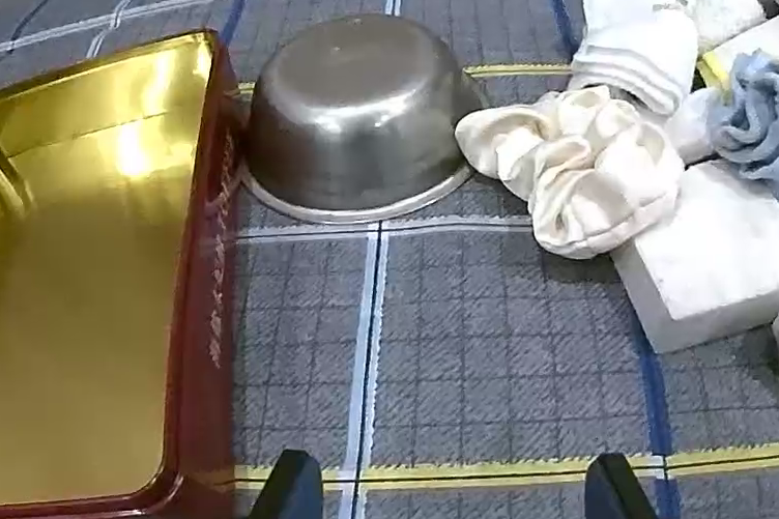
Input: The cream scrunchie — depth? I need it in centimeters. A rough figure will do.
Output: About 23 cm
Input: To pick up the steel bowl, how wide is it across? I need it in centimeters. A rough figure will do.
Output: About 9 cm
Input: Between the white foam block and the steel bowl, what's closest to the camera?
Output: The white foam block
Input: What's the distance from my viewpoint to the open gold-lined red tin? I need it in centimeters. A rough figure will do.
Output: About 26 cm
